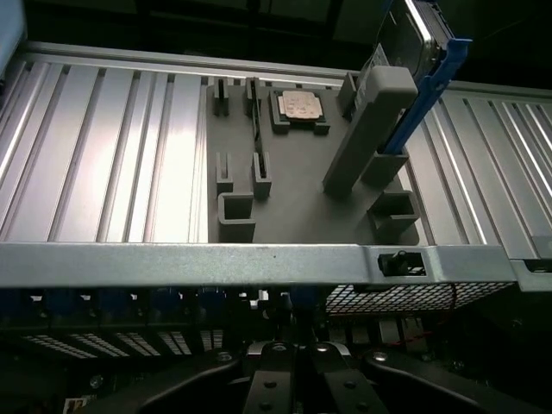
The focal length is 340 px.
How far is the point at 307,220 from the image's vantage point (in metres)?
0.336

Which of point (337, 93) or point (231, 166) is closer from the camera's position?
point (231, 166)

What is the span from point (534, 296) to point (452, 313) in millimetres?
107

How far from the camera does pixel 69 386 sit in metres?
0.223

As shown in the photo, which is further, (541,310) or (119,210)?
(119,210)

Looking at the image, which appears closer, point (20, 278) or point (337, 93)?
point (20, 278)

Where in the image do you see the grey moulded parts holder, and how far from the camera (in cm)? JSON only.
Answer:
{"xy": [294, 190], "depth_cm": 35.2}

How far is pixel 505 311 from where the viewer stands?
0.222 metres

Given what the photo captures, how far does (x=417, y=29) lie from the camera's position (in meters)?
0.277

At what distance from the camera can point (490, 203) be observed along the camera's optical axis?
391 millimetres

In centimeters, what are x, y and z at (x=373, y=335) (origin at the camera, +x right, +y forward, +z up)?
(7.3, 25.2, -9.3)

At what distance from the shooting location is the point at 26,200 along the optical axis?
0.311m

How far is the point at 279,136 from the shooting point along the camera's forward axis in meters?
0.385

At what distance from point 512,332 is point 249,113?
12.74 inches

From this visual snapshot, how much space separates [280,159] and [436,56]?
17.3 centimetres

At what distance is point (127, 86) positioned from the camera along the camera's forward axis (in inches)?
16.25

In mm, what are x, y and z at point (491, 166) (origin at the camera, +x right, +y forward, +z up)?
(272, 424, 56)

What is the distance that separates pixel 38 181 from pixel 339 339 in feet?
1.020
